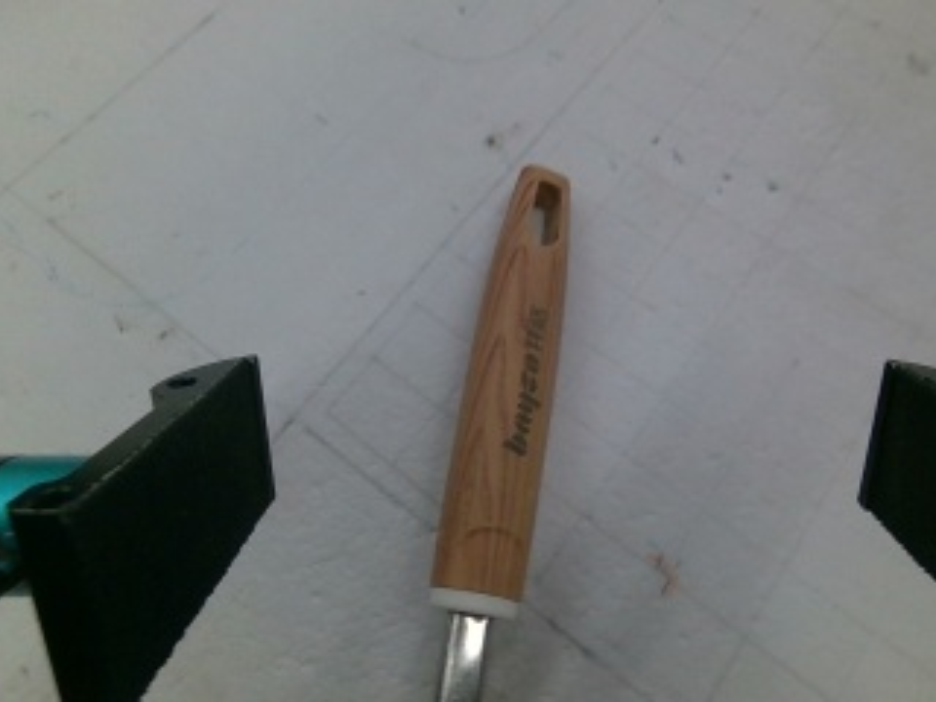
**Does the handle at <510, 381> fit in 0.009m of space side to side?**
no

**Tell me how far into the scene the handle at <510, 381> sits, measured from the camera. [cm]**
15.4cm

